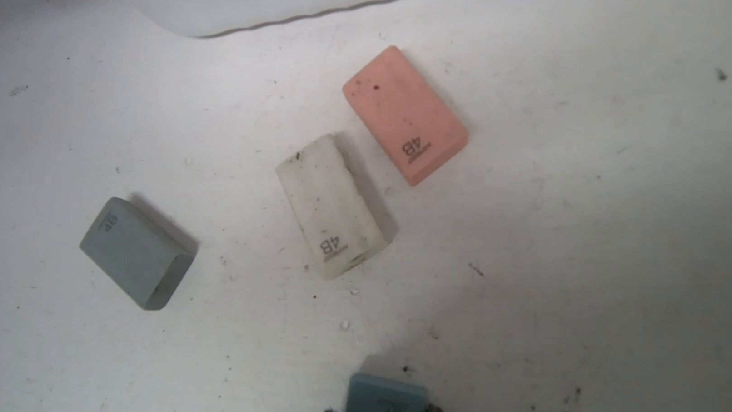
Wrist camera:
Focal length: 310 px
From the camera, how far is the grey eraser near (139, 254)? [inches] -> The grey eraser near (139, 254) sits about 5 inches away.
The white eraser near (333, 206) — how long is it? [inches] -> Estimated 2 inches.
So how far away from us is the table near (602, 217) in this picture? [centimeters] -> Looks like 10 centimeters.
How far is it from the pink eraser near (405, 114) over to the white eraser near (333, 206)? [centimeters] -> My estimate is 4 centimeters.
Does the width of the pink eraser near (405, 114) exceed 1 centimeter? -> Yes
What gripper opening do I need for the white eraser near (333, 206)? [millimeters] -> Around 24 millimeters, I'd say.
